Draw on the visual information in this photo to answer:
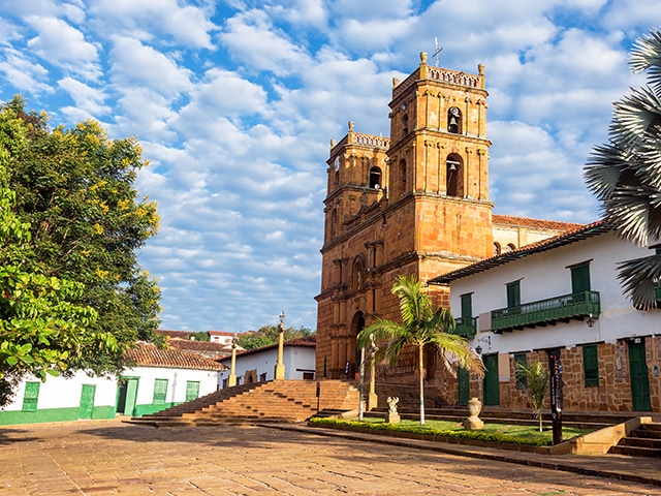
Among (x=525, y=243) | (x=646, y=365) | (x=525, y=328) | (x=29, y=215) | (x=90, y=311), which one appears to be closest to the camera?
(x=90, y=311)

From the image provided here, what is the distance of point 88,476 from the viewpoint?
9.69 meters

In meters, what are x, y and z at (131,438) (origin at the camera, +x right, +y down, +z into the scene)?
(-5.45, 5.22, 17.84)

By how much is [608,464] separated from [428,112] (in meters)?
25.0

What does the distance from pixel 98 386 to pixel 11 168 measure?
23.7 metres

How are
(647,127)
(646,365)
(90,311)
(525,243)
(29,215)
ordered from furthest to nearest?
(525,243)
(646,365)
(29,215)
(647,127)
(90,311)

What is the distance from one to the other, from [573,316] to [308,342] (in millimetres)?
28375

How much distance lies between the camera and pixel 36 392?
107ft

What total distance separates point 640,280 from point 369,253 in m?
24.0

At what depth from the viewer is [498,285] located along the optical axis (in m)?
26.3

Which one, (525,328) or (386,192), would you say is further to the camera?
(386,192)

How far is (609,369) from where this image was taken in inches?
805

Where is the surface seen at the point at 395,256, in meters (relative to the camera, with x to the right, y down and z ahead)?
(3.32, 0.45, 33.44)

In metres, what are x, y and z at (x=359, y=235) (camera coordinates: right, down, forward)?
(1.74, -0.76, 38.41)

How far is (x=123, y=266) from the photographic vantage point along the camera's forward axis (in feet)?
60.6

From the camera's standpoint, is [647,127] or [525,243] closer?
[647,127]

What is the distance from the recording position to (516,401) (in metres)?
24.2

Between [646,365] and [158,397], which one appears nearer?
[646,365]

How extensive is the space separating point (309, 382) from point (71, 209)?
17534 millimetres

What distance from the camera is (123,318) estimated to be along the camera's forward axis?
1736cm

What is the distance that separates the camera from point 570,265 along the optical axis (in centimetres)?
2248

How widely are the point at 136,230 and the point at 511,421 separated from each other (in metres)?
11.8

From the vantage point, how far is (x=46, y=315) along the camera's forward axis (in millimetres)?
9531
